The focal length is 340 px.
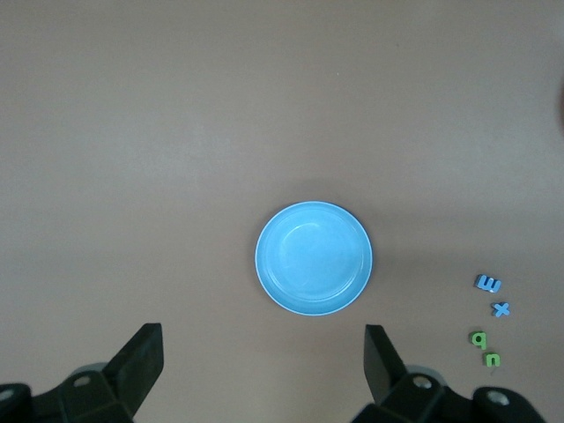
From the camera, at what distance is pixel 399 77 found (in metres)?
0.574

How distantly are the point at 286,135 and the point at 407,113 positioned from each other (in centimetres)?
20.9

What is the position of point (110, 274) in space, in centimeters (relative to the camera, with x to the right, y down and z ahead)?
(-32.1, 10.9, 62.6)

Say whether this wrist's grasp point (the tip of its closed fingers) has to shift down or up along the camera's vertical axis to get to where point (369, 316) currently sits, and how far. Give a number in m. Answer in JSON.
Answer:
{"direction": "down", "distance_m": 0.121}

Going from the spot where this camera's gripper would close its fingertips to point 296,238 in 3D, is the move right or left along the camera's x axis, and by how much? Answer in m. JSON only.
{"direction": "right", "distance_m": 0.031}

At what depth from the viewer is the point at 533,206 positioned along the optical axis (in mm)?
587

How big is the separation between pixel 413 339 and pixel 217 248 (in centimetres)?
39.2

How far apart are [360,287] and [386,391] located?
18.84 inches

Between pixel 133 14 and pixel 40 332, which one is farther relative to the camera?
pixel 40 332

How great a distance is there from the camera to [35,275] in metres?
0.631

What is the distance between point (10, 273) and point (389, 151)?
728mm

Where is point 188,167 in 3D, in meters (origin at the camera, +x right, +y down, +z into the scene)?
(-0.171, -0.083, 0.602)

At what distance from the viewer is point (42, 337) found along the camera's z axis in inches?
25.31

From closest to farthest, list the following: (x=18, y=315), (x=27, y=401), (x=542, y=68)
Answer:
(x=27, y=401)
(x=542, y=68)
(x=18, y=315)

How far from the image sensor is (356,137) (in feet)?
1.925

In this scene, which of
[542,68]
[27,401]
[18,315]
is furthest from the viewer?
[18,315]

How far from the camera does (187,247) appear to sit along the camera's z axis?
61.6 centimetres

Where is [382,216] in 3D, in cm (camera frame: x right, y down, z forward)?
(17.1, 0.2, 59.8)

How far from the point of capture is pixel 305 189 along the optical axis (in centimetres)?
59.8

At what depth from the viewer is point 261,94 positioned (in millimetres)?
585

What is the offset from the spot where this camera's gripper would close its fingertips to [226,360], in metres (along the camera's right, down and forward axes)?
(-0.098, 0.209, 0.470)

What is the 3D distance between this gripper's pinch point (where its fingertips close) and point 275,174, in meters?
0.453

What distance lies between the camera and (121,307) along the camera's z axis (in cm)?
63.2

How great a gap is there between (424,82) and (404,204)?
20.8 cm

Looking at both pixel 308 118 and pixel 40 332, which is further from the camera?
pixel 40 332

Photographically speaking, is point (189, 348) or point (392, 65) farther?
point (189, 348)

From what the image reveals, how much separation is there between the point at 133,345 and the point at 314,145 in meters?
0.503
